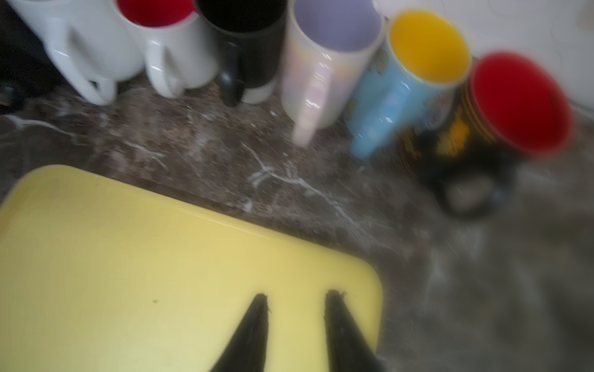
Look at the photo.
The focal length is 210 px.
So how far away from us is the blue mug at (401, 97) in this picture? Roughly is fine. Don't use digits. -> Eighteen centimetres
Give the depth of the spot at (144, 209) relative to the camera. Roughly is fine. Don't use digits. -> Twenty-two centimetres
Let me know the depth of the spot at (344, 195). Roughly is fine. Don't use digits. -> Twenty-six centimetres
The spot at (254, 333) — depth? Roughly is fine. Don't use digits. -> Seven centimetres
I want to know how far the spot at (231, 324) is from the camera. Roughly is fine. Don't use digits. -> Twenty-one centimetres
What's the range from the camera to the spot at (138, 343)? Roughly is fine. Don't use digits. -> Nineteen centimetres
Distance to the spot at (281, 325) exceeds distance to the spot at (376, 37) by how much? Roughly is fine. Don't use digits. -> Three centimetres
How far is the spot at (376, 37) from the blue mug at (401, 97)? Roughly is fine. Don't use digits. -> Five centimetres
